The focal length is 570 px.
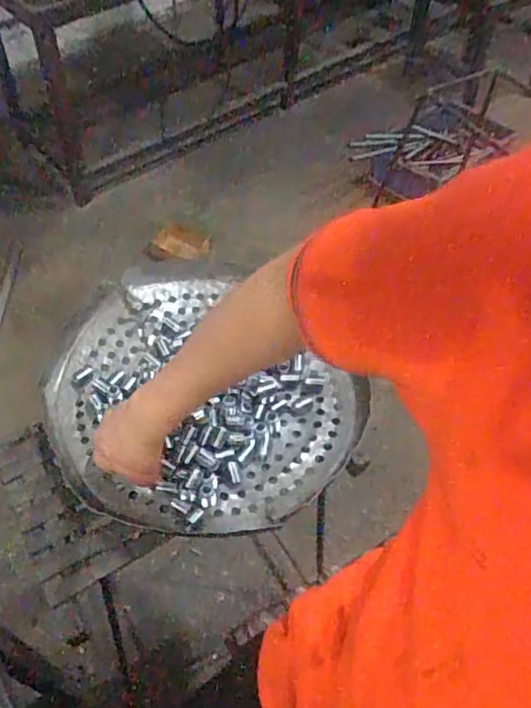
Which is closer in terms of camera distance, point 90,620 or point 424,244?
point 424,244

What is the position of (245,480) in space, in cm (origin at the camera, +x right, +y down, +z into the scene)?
(-2.4, 14.5, 64.4)

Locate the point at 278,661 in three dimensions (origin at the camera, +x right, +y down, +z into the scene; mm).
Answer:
(11, 277, 495)

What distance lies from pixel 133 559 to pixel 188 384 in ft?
0.795

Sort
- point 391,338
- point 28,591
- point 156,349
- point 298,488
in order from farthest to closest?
point 156,349 → point 298,488 → point 28,591 → point 391,338

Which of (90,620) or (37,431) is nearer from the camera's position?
(90,620)

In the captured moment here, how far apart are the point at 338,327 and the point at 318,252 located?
0.050 metres

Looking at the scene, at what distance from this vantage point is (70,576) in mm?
572

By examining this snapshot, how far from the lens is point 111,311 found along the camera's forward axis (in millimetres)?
766

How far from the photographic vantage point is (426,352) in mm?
275

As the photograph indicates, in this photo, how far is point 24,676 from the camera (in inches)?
19.95

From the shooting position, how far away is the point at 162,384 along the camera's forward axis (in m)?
0.489

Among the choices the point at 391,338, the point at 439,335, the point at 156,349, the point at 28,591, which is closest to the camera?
the point at 439,335

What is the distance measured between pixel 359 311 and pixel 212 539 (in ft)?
1.215

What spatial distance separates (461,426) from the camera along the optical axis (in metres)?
0.259

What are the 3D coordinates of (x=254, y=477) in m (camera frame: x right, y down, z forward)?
(-0.014, 0.143, 0.651)

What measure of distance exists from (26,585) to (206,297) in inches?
17.43

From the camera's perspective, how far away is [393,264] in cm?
29.2

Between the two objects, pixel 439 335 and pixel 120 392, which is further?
pixel 120 392

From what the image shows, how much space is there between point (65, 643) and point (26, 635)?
40 millimetres

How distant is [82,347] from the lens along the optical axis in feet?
2.384

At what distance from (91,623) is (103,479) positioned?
15.6 centimetres

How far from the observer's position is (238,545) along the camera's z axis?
0.598 meters
